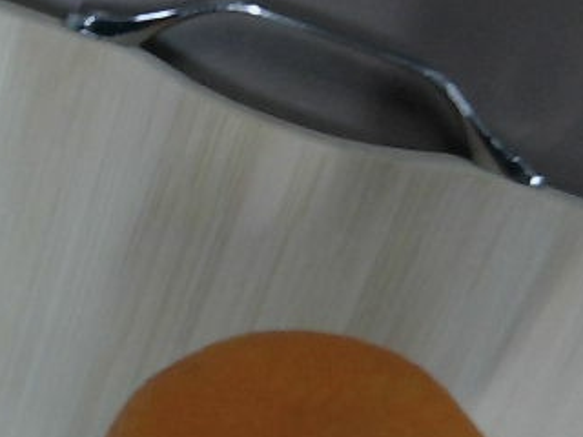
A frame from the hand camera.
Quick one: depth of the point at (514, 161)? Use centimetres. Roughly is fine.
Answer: about 22 cm
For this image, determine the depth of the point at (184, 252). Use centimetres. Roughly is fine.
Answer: about 21 cm
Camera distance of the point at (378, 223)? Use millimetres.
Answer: about 214 mm
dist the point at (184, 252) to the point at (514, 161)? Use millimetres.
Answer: about 86 mm
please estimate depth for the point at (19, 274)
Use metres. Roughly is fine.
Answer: about 0.21 m
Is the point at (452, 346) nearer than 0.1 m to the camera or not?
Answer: no
